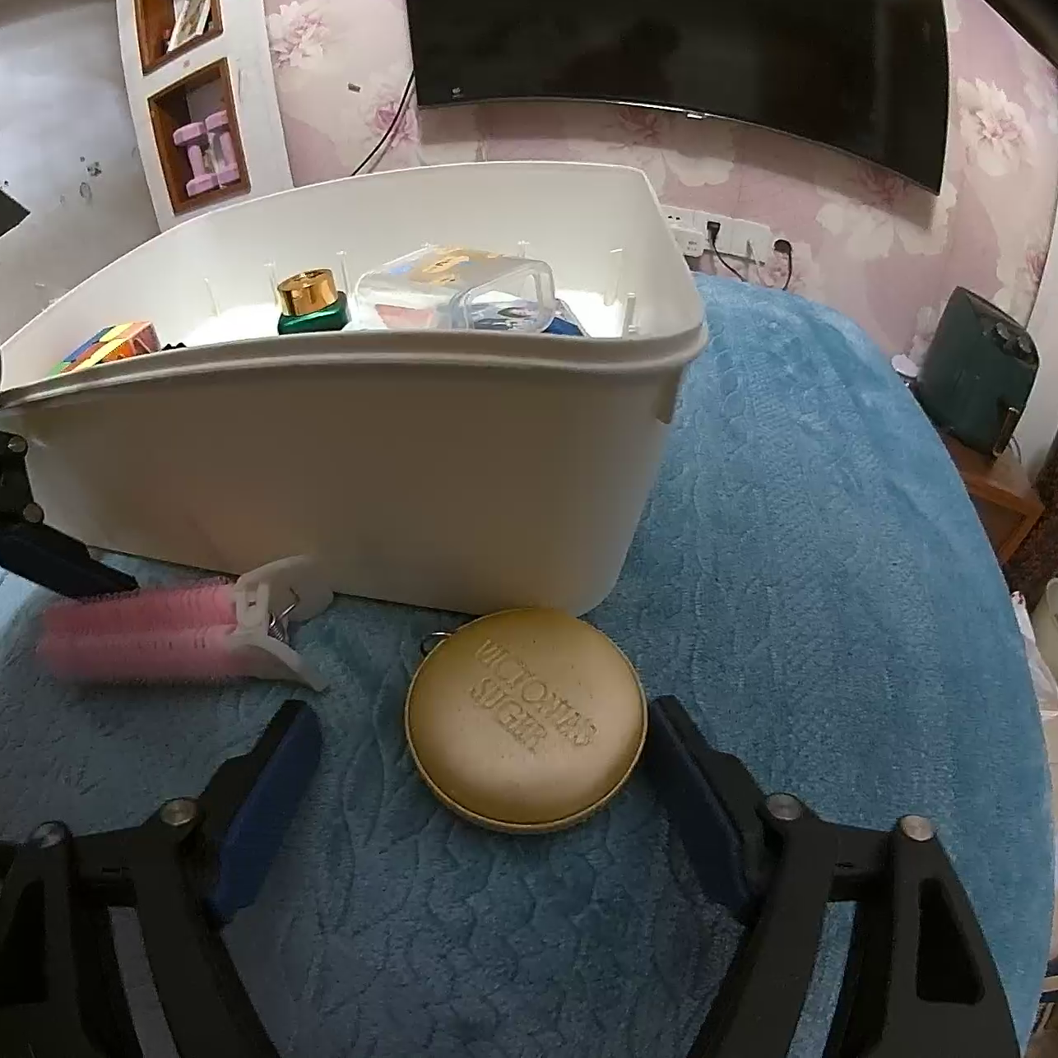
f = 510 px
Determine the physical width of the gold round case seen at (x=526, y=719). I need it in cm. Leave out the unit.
5.1
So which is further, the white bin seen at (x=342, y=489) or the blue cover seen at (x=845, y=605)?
blue cover
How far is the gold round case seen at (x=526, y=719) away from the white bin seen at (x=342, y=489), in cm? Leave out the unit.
6.1
